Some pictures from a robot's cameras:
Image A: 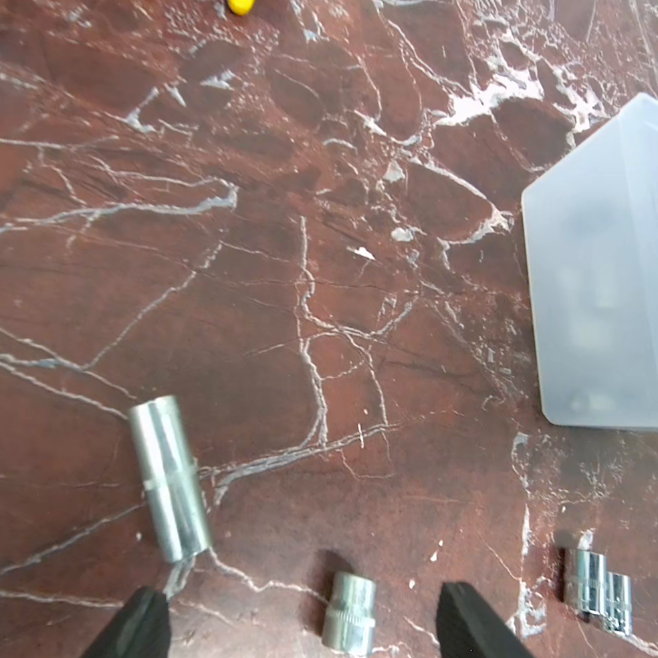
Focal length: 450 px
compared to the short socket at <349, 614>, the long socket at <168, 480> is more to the left in this shot.
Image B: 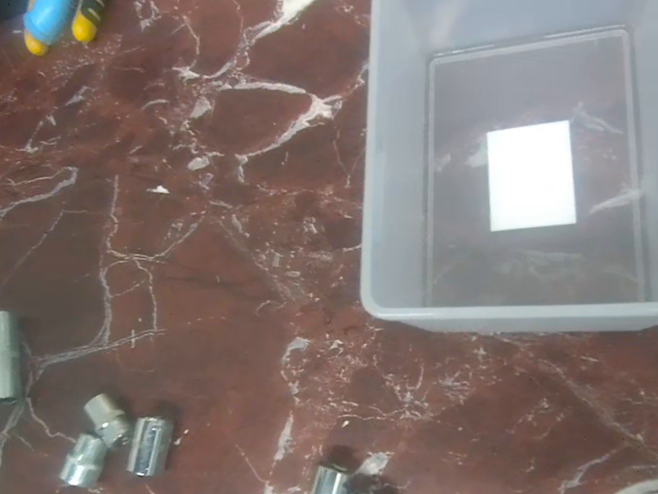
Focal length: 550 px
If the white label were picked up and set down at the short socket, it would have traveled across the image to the left.
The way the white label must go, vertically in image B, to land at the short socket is down.
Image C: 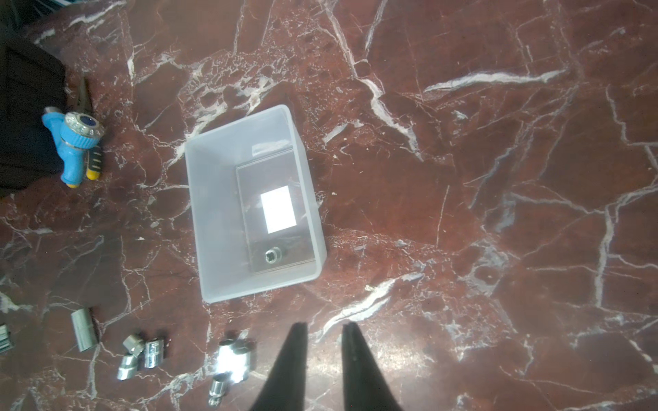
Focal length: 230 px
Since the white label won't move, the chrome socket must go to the right in the image to meet it.
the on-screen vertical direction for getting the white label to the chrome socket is down
